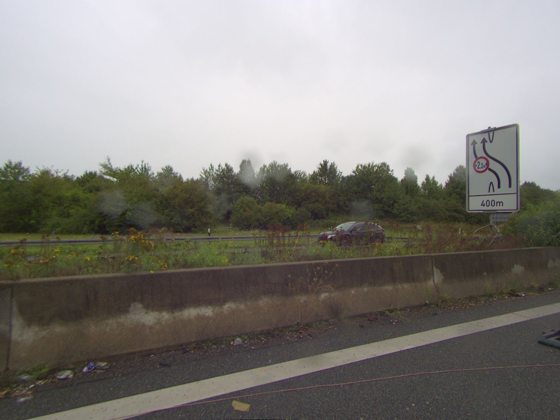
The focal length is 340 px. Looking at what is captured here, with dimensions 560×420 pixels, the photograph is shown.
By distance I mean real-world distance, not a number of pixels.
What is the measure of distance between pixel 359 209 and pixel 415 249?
193ft

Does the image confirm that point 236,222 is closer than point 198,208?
No

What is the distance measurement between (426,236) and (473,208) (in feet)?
7.56

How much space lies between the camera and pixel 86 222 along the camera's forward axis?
105 ft

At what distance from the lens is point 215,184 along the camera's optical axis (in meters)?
66.3

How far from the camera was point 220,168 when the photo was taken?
67.3 metres

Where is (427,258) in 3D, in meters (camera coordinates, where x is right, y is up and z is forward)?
(2.56, -0.81, 6.14)

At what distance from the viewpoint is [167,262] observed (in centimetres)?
463

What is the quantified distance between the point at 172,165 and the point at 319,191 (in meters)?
32.0

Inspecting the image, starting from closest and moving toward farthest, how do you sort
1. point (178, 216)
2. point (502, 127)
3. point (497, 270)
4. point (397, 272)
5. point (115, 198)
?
1. point (397, 272)
2. point (497, 270)
3. point (502, 127)
4. point (115, 198)
5. point (178, 216)

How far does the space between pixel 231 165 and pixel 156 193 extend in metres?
34.7

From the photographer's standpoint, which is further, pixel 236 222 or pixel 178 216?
pixel 236 222

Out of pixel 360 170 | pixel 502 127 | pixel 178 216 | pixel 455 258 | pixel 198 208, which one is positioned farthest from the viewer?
pixel 360 170

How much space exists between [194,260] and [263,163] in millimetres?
61561

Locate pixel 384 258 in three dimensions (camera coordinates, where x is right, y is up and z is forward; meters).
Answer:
(1.65, -0.74, 5.57)

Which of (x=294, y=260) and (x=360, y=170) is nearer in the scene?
(x=294, y=260)

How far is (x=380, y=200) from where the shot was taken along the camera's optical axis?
63301 mm

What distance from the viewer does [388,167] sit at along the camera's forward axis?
6938 cm

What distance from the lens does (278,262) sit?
4640 mm

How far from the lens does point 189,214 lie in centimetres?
3586

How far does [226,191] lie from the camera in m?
66.0

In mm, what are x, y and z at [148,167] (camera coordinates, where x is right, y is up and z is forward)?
(-29110, 9072, 74845)

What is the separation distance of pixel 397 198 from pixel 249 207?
100 feet
